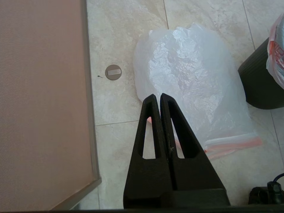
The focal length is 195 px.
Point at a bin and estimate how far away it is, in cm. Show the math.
Pixel: (258, 86)
Edge pixels: (250, 56), (278, 108)
Size in pixels = √((278 - 250)² + (108 - 56)²) = 59 px
True size ≈ 17.9 cm
Depth = focal length · true size / size in pixels = 195 · 17.9 / 59 = 59.2 cm
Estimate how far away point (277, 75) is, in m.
0.433
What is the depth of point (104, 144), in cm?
64.2
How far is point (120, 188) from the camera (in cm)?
61.6
